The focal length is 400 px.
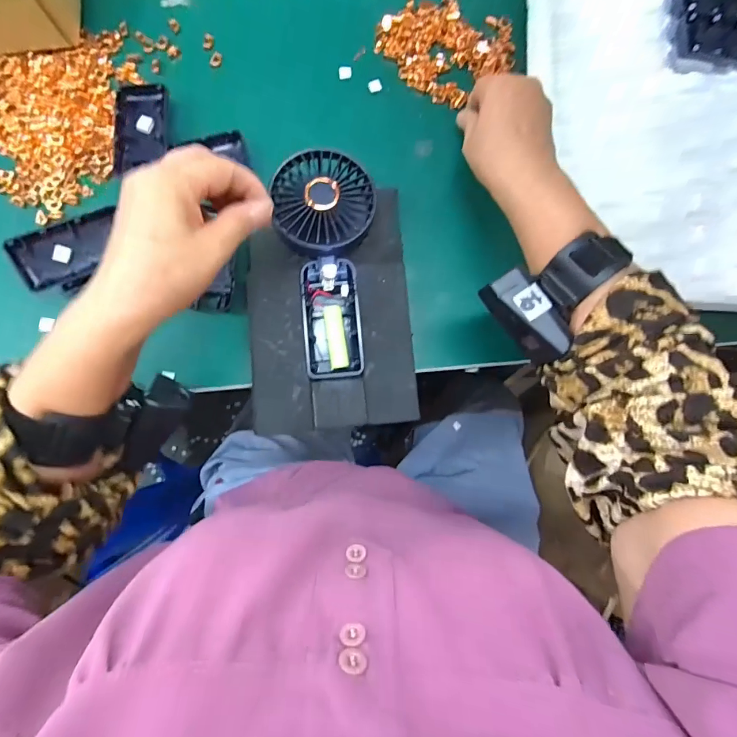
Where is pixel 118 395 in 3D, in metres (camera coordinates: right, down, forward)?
(-0.157, 0.016, 0.246)

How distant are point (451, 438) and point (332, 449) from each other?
0.608 ft

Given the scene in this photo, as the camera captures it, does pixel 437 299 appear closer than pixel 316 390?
No

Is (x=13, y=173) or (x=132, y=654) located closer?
(x=132, y=654)

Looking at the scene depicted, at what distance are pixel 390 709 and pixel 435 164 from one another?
395 mm

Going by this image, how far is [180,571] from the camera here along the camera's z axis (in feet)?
0.70

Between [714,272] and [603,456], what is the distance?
242 mm

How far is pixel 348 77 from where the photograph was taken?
379 mm

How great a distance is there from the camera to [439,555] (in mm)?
246

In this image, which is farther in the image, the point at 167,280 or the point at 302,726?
the point at 167,280

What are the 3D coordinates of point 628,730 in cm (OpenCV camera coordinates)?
(9.9, 13.7, 16.7)

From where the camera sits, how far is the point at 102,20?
0.35m

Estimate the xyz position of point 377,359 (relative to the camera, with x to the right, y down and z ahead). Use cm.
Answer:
(0.7, -0.9, 33.5)

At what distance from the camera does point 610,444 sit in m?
0.26

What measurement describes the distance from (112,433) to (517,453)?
1.704ft

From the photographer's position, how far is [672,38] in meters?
0.40

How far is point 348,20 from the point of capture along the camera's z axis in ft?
1.24

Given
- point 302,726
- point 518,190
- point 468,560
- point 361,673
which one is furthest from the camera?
point 518,190

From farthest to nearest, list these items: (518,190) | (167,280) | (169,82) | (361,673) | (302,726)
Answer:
(169,82) → (518,190) → (167,280) → (361,673) → (302,726)

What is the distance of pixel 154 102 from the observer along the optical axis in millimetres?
339

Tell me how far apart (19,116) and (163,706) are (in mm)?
460

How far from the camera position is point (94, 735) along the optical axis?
14.6 cm

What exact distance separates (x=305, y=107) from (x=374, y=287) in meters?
0.20
